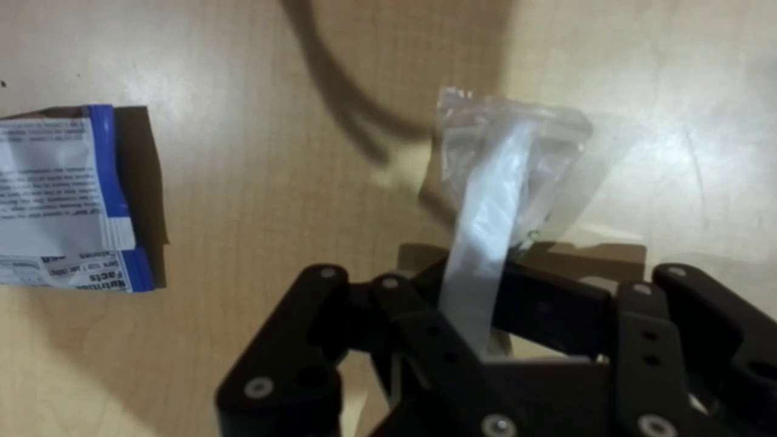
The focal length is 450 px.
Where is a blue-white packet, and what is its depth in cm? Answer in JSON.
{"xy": [68, 246], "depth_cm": 16.6}
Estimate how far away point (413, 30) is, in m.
0.145
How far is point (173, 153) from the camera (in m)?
0.167
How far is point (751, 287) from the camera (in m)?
0.149
